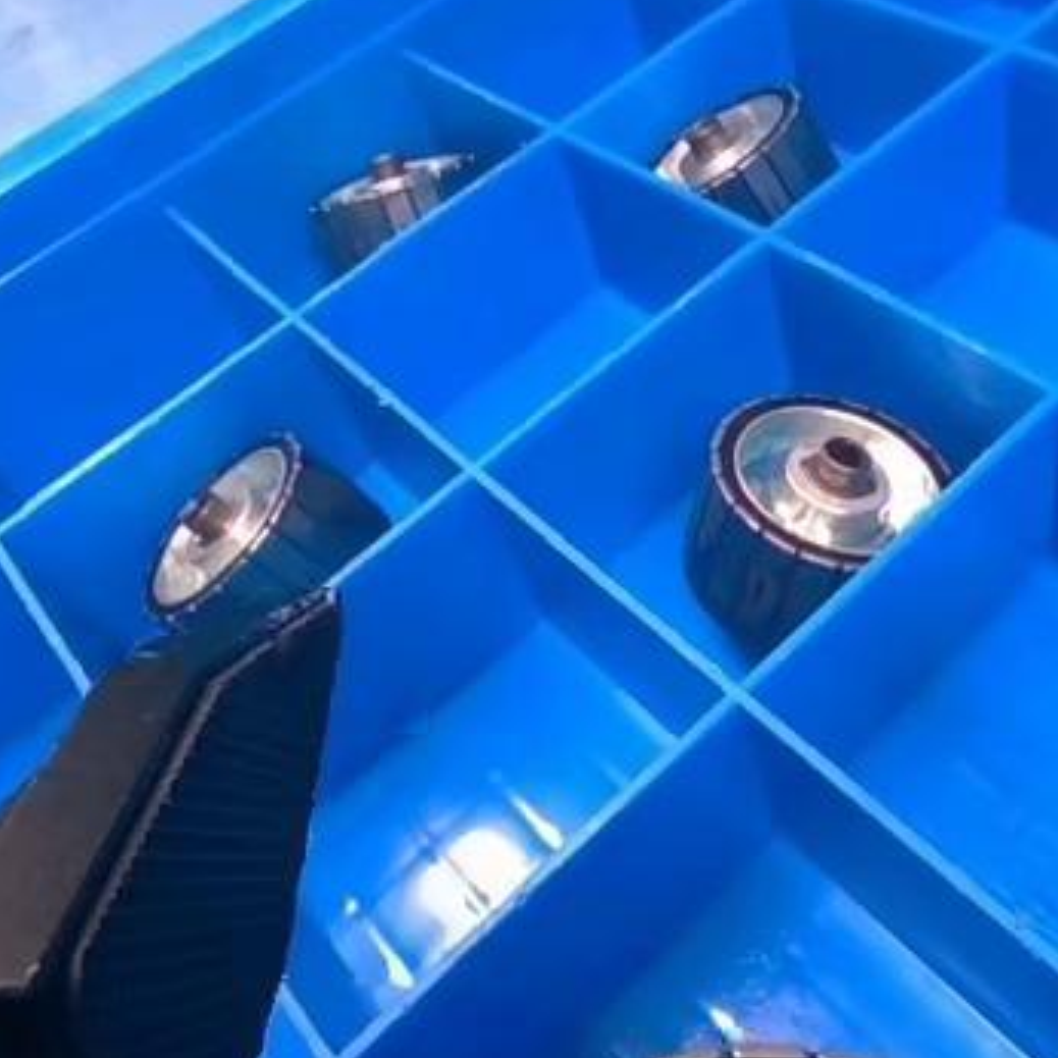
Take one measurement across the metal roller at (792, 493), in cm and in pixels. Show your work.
True size: about 3.7 cm
Edge pixels: (691, 587), (878, 416)
Apparent size = sqrt((878 - 691)^2 + (587 - 416)^2) = 253 px
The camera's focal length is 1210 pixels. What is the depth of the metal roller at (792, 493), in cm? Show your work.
Depth = focal length * true size / apparent size = 1210 * 3.7 / 253 = 17.7 cm
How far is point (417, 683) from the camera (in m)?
0.176
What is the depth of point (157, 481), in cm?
18.7
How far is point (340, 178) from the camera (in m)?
0.233
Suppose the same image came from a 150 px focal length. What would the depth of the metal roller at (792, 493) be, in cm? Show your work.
Depth = focal length * true size / apparent size = 150 * 3.7 / 253 = 2.2 cm
